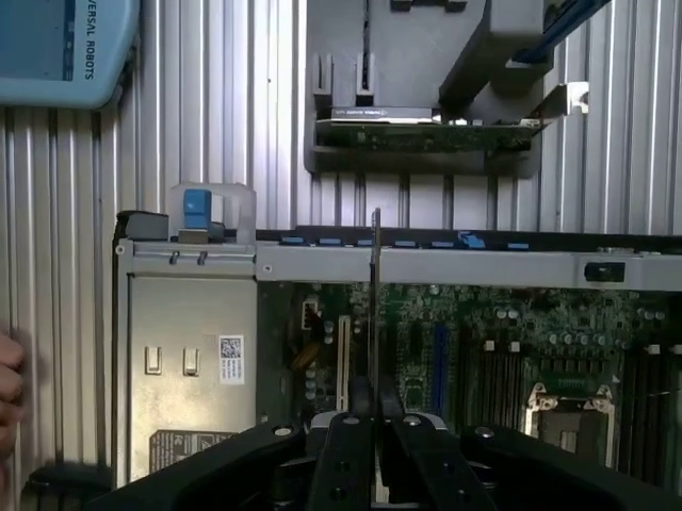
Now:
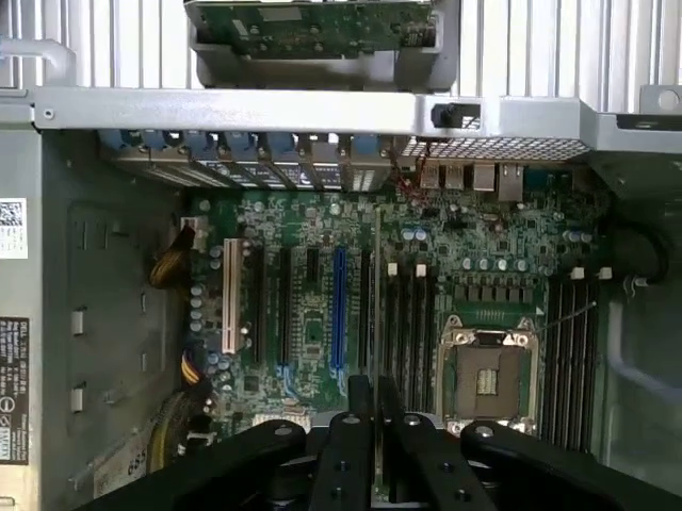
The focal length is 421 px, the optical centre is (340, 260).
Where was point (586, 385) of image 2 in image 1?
[659, 447]
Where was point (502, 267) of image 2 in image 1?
[584, 342]
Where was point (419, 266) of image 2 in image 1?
[513, 343]
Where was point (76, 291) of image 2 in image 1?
[264, 399]
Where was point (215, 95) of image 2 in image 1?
[408, 254]
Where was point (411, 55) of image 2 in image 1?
[506, 154]
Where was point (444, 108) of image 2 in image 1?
[597, 266]
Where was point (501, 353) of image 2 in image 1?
[581, 417]
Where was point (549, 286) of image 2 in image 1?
[624, 358]
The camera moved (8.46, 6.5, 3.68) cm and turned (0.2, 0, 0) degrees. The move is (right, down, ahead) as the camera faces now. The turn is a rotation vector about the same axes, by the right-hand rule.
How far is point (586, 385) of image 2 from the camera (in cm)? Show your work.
Match in image 1: (659, 447)
Lens distortion: small
Corrected for the turn = (659, 447) rotated by (-0.2, 0, 0) degrees = (659, 449)
Shift in x = 659 - 586 = 73 px
Pixels from centre = 659 - 340 = 319 px
Depth = (focal length * move right - pixels from centre * move ahead) / shift = (421 * 8.46 - 319 * 3.68) / 73 = (3561.66 - 1173.92) / 73 = 2387.74 / 73 = 32.7 cm
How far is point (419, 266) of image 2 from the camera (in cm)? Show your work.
Match in image 1: (513, 343)
Lens distortion: small
Corrected for the turn = (513, 343) rotated by (-0.2, 0, 0) degrees = (513, 345)
Shift in x = 513 - 419 = 94 px
Pixels from centre = 513 - 340 = 173 px
Depth = (focal length * move right - pixels from centre * move ahead) / shift = (421 * 8.46 - 173 * 3.68) / 94 = (3561.66 - 636.64) / 94 = 2925.02 / 94 = 31.1 cm
